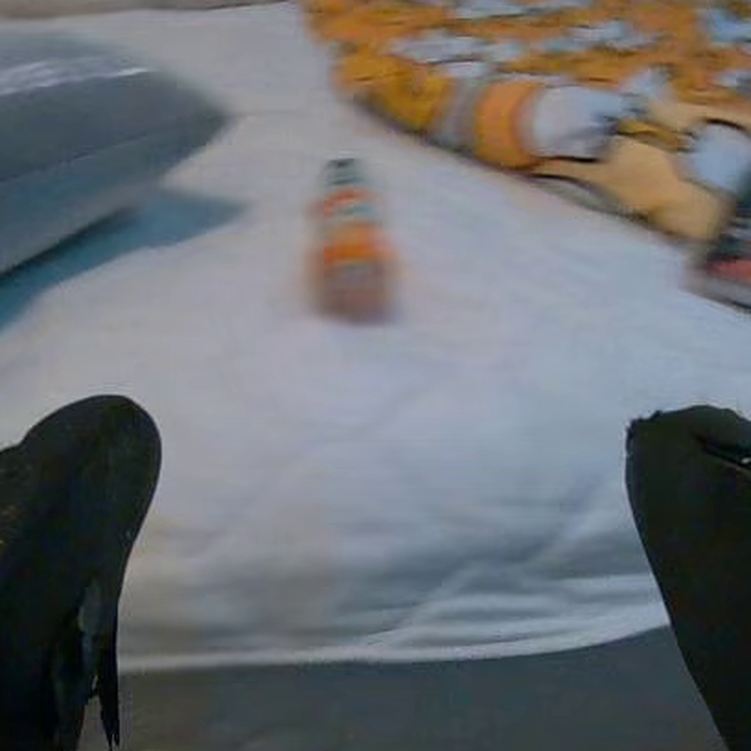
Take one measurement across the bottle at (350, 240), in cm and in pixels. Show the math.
Actual span ≈ 4.9 cm
Edges: (315, 240), (385, 240)
Apparent span = 385 - 315 = 70 px
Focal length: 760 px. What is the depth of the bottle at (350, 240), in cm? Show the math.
Depth = focal length · actual span / apparent span = 760 · 4.9 / 70 = 53.2 cm
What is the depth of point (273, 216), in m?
0.626
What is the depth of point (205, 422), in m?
0.436
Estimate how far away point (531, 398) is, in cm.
45.9
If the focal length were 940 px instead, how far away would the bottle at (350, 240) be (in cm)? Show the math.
Depth = focal length · actual span / apparent span = 940 · 4.9 / 70 = 65.8 cm
